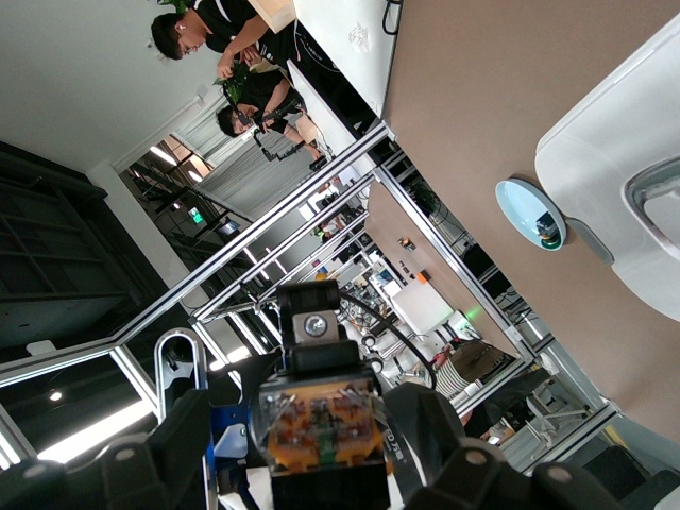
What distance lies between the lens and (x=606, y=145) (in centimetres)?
33.7

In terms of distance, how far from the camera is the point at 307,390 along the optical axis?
16.7cm

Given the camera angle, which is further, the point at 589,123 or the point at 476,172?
the point at 476,172

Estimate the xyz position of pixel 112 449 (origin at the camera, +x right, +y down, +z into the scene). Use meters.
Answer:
(-0.062, 0.052, 0.110)

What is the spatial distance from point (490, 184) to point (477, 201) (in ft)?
0.46

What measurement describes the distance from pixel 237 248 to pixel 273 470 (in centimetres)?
130.7

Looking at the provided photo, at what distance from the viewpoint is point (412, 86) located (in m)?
0.99

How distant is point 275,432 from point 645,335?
36.35 inches

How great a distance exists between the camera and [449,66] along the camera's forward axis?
0.78 metres

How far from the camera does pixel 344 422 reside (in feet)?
0.53

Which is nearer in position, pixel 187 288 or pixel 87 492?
pixel 87 492

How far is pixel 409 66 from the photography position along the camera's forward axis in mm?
925

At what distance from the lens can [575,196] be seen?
0.42m

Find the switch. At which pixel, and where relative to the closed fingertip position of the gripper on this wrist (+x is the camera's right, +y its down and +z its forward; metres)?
(319, 424), offset (0.002, 0.007, -0.002)

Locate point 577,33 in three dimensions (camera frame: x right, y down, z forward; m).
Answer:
(0.278, -0.265, 0.482)

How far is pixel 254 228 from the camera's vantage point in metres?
1.41

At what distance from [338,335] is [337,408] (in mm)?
65

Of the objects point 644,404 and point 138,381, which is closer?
point 644,404
